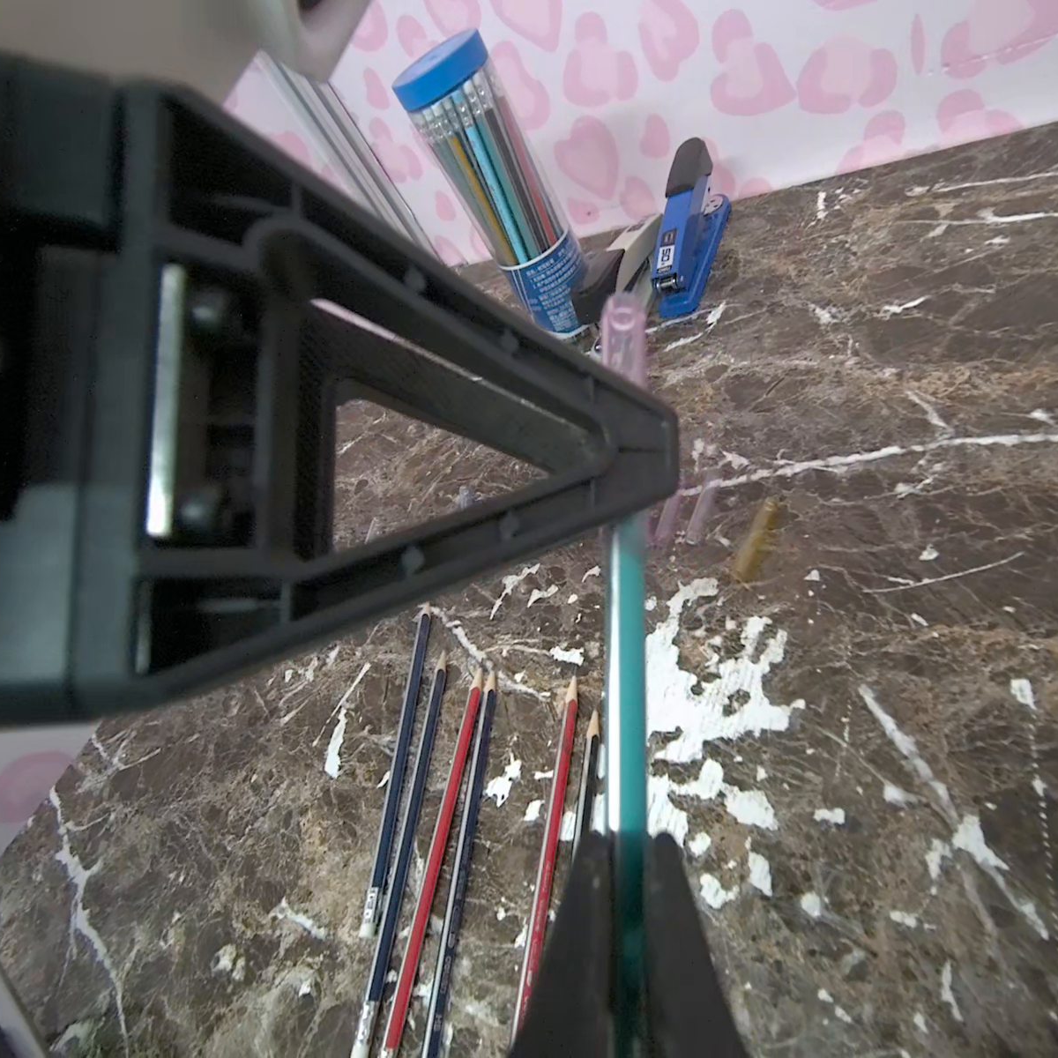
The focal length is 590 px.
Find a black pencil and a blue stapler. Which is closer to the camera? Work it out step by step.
Black pencil: pixel (491, 696), depth: about 33.1 cm
Blue stapler: pixel (696, 218), depth: about 47.9 cm
Depths: 33.1 < 47.9
Answer: black pencil
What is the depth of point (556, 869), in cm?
26.5
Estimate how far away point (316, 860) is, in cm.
32.3
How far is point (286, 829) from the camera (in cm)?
34.5
